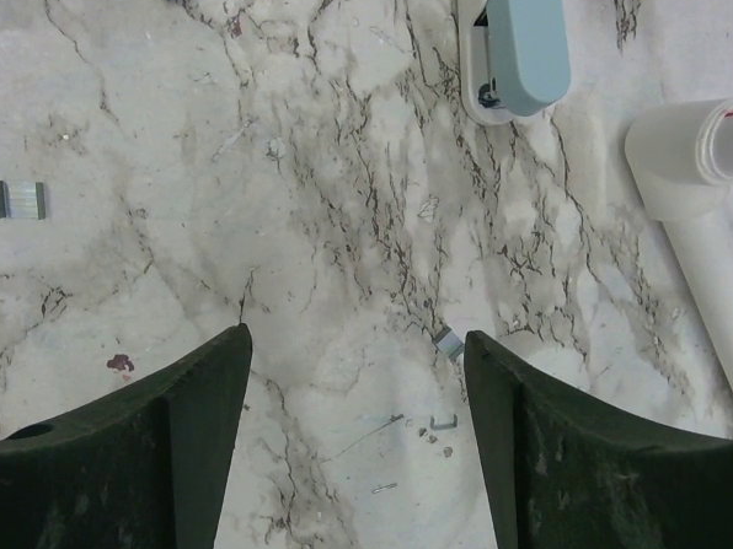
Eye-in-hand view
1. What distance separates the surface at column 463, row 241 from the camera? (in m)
0.218 metres, roughly.
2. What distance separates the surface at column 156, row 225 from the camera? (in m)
0.185 metres, roughly.
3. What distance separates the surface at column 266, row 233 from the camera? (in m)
0.196 metres, roughly.
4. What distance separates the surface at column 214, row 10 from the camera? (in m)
0.176 metres, roughly.
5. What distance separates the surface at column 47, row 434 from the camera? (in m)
0.075 metres, roughly.
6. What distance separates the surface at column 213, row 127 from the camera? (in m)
0.183 metres, roughly.
